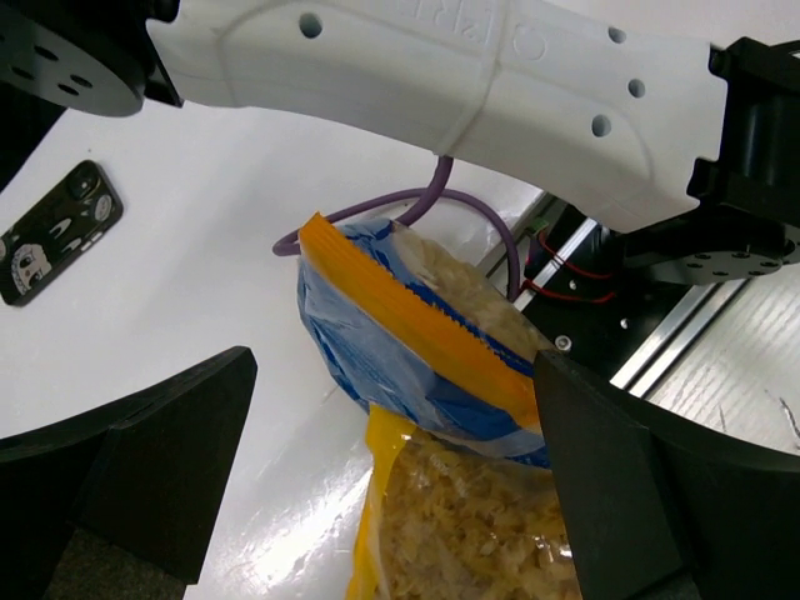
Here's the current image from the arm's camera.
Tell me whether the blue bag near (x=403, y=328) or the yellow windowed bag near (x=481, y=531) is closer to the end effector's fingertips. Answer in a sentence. Of the yellow windowed bag near (x=481, y=531) and the blue bag near (x=403, y=328), the fingertips are closer to the blue bag.
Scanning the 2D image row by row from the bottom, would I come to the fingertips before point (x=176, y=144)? Yes.
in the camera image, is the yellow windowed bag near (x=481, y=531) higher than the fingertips No.
